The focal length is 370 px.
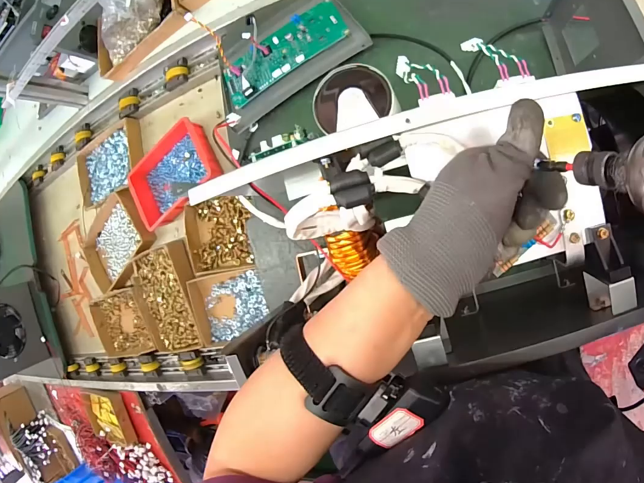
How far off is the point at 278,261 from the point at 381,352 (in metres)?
0.380

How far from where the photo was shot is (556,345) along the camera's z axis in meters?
0.241

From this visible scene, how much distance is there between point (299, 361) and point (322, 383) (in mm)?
20

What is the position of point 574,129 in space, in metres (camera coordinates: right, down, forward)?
(0.204, -0.096, 0.246)

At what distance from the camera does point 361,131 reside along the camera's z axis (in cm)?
27.3

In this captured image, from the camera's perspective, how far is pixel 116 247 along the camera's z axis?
2.663 feet

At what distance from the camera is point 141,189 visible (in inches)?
28.73

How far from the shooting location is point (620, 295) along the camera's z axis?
226 millimetres

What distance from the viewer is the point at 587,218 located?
259 millimetres

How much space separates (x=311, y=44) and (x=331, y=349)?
433mm

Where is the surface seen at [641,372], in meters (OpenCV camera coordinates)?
(0.198, 0.089, 0.163)

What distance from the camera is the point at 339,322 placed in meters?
0.214

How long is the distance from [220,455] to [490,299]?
385 mm

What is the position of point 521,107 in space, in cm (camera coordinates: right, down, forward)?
(10.7, -7.6, 17.7)

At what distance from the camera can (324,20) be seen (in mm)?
479

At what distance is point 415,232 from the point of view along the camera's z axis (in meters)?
0.197

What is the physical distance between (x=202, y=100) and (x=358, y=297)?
634 mm
